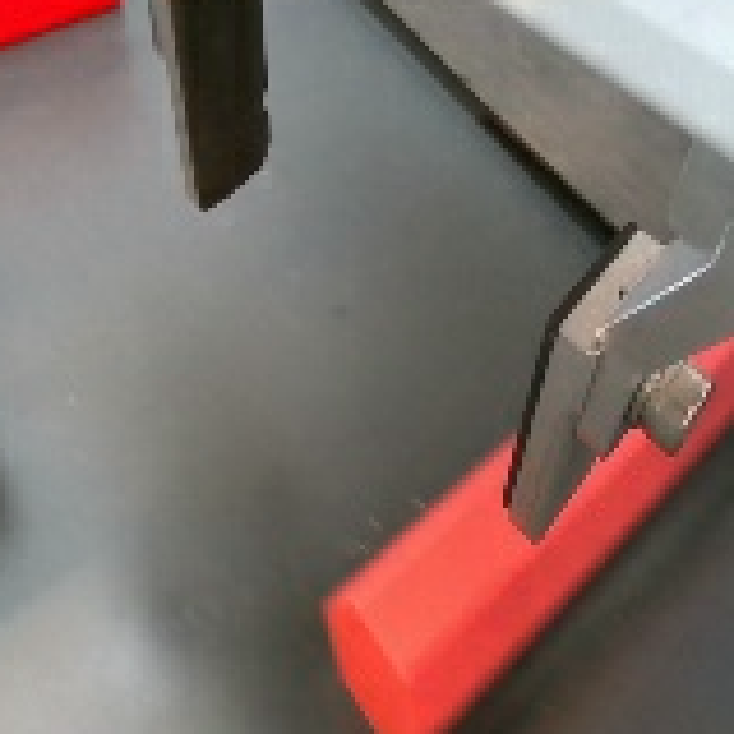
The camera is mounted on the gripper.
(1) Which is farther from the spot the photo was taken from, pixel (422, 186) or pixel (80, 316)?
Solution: pixel (422, 186)
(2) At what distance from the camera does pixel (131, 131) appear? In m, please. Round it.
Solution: 0.28
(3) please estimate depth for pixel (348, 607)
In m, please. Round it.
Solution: 0.15
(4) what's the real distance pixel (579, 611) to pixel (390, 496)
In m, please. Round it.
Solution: 0.06
